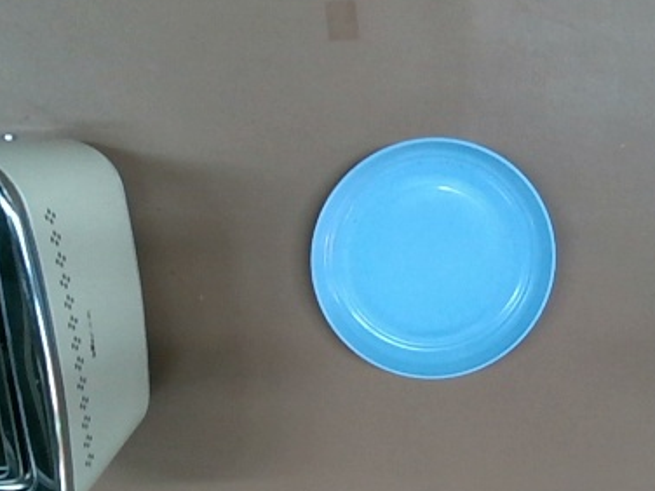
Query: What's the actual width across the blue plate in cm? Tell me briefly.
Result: Around 20 cm, I'd say.
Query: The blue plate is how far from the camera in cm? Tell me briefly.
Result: Around 56 cm.
